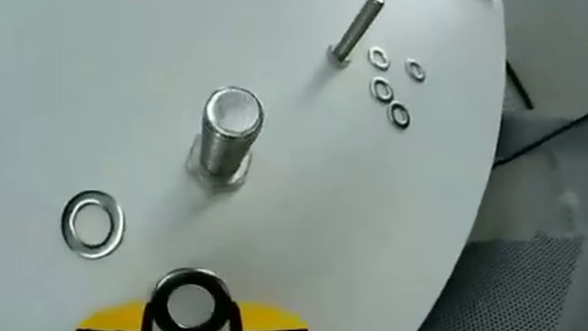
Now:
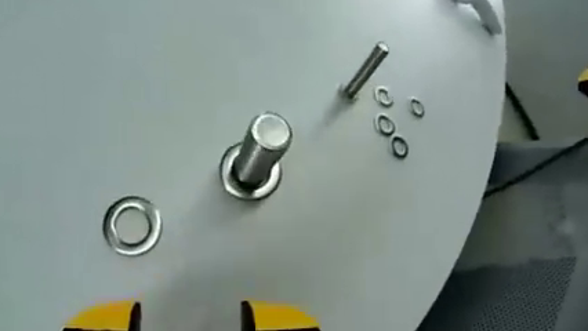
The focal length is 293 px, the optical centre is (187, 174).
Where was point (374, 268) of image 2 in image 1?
[375, 258]
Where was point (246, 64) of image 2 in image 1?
[216, 30]
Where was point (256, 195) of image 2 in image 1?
[229, 183]
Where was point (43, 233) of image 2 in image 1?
[4, 237]
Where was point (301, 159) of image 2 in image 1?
[285, 136]
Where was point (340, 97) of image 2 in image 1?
[329, 60]
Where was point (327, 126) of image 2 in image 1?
[314, 95]
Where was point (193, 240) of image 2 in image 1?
[162, 237]
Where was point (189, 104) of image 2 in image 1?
[151, 80]
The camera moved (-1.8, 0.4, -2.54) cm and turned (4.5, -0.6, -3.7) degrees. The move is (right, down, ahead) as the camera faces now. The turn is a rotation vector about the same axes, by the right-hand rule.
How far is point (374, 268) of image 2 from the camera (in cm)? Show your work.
Match in image 1: (375, 258)
Lens distortion: too large to triangulate
Depth by eye ≈ 16.2 cm
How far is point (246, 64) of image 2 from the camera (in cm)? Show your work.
Match in image 1: (216, 30)
Lens distortion: too large to triangulate
Depth by eye ≈ 20.9 cm
